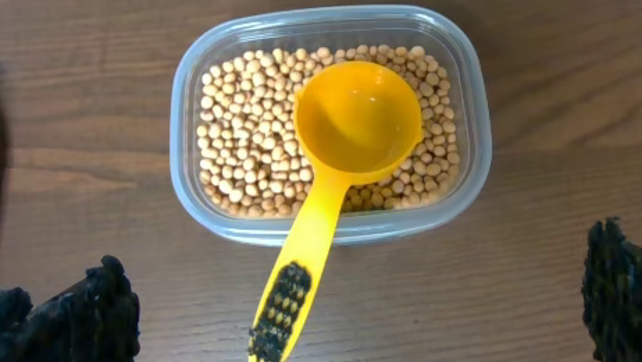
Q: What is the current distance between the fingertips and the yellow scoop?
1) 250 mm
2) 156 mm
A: 2
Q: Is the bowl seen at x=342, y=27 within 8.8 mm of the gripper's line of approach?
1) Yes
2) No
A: 2
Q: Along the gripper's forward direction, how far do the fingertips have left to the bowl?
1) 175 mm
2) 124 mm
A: 1
